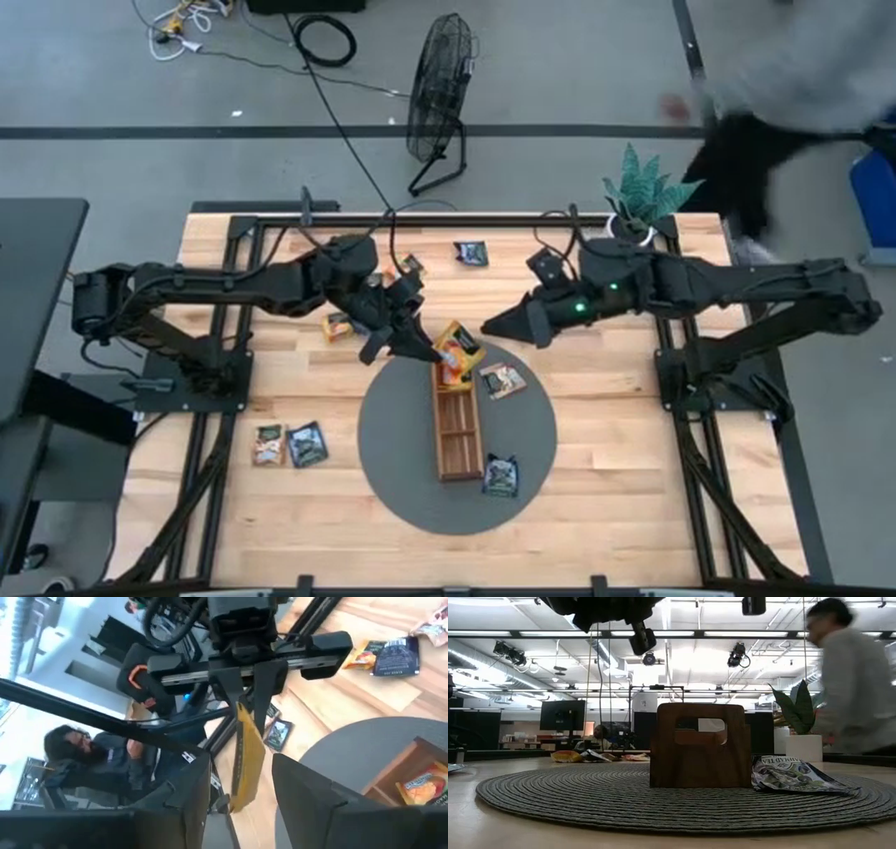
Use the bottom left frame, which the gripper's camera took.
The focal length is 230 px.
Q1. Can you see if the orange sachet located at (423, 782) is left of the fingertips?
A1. no

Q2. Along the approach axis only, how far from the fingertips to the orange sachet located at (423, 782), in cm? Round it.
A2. 13 centimetres

